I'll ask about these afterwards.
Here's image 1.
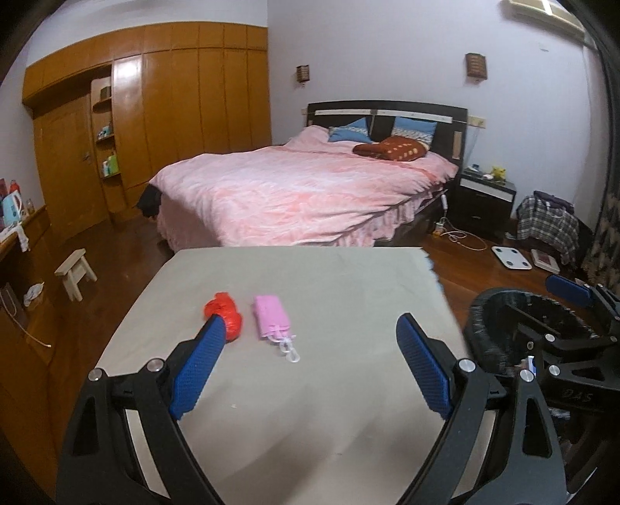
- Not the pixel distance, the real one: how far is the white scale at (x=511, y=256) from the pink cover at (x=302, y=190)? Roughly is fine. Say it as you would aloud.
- sixty-four inches
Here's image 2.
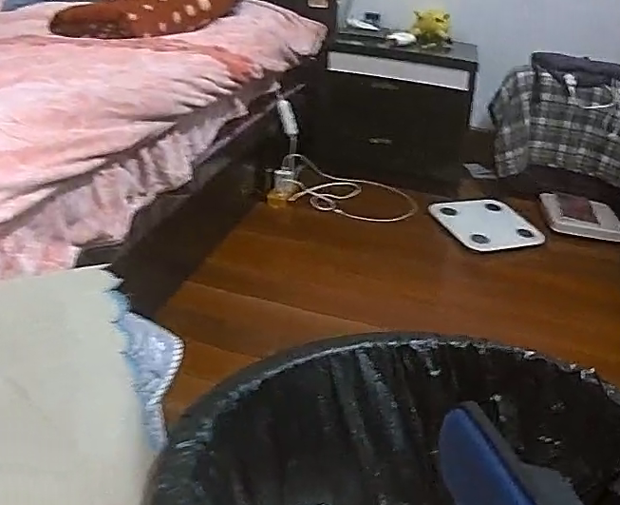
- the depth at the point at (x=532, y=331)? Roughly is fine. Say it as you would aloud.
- fifty-two inches
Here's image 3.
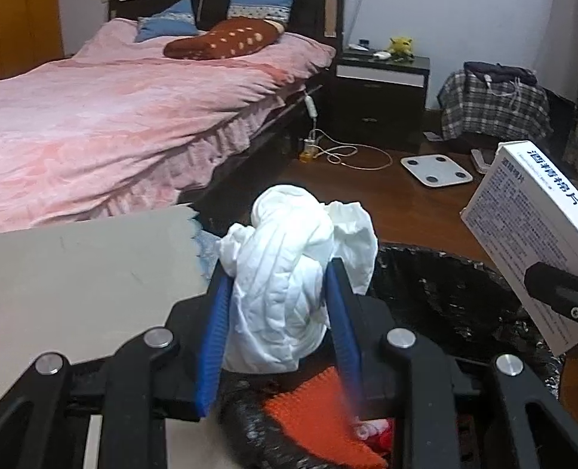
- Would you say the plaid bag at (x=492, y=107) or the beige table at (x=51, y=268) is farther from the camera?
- the plaid bag
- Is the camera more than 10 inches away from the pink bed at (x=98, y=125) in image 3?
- yes
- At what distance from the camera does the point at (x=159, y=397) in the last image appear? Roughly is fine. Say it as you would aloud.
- three inches
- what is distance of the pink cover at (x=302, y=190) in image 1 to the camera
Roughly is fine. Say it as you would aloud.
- thirty-three inches
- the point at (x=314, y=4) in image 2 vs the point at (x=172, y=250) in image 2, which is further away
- the point at (x=314, y=4) in image 2
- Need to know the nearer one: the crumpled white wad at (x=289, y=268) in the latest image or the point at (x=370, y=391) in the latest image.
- the point at (x=370, y=391) in the latest image
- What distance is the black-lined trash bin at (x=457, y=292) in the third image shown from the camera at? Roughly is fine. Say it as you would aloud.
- seventeen inches
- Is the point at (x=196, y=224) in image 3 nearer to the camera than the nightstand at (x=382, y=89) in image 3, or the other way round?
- the point at (x=196, y=224) in image 3
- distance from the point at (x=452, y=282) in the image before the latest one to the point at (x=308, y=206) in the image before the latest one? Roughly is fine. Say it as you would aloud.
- twenty-two inches
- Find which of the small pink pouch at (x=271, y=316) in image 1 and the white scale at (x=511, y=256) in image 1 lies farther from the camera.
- the white scale
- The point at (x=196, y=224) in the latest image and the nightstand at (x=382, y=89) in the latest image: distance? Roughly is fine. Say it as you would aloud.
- sixty inches
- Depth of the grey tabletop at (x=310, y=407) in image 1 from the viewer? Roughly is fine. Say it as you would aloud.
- nine inches
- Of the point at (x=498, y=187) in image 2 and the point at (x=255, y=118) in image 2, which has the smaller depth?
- the point at (x=255, y=118) in image 2
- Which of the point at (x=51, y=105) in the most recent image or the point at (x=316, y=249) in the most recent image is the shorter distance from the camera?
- the point at (x=316, y=249) in the most recent image
